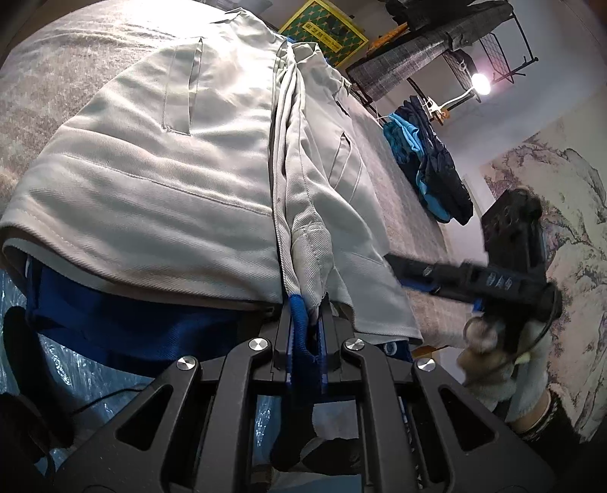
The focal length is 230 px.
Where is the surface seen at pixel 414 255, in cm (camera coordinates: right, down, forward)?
(17.7, 2.2, 35.4)

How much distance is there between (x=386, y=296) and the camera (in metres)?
0.154

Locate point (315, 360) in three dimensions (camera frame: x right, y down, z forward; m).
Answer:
(0.004, 0.052, 0.093)

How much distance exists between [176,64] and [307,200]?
173mm

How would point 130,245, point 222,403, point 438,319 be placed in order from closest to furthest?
point 222,403 < point 130,245 < point 438,319

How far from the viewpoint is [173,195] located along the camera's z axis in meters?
0.091

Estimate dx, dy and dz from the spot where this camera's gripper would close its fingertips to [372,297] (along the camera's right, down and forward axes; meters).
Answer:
(0.044, 0.003, 0.018)

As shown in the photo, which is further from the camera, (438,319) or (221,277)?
(438,319)

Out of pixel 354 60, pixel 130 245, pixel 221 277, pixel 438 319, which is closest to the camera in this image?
pixel 130 245

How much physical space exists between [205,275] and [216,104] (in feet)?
0.469

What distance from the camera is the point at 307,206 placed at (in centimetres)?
13.5

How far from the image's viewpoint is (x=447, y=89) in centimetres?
125.9

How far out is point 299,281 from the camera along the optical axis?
11.4cm

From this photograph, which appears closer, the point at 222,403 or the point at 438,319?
the point at 222,403

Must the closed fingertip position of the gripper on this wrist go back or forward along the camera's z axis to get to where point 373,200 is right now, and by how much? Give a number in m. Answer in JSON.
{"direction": "forward", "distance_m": 0.090}

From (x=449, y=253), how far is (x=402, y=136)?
395 mm

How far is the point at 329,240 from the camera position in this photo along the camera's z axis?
0.128 metres

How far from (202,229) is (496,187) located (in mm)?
1572

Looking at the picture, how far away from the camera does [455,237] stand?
1.210 meters

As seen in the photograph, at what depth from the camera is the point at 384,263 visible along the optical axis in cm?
16.5

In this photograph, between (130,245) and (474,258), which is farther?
(474,258)

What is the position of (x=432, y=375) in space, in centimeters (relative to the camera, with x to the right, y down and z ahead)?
(4.2, 4.4, 6.0)

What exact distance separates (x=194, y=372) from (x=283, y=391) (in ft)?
0.100

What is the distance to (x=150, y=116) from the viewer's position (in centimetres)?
10.5

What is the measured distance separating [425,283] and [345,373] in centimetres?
10.4

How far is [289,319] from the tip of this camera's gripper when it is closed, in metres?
0.035

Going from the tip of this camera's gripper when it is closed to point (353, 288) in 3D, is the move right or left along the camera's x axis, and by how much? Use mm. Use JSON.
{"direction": "right", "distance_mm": 30}
